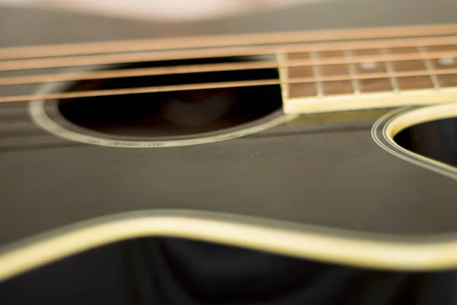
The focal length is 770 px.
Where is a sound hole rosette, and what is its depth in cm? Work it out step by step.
Position in the image: (94, 137)
Edge pixels: (30, 117), (293, 117)
Size in pixels = 293 - 30 = 263 px
Real size ≈ 11.6 cm
Depth = focal length * real size / size in pixels = 770 * 11.6 / 263 = 34.0 cm
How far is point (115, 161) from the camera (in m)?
0.32
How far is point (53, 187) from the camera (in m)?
0.31
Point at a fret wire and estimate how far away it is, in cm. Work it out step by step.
Position in the image: (317, 74)
Edge pixels: (313, 52), (321, 97)
Size in pixels = sqrt((321 - 313)^2 + (97 - 52)^2) = 46 px
Real size ≈ 2.2 cm
Depth = focal length * real size / size in pixels = 770 * 2.2 / 46 = 36.8 cm
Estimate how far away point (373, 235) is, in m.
0.27
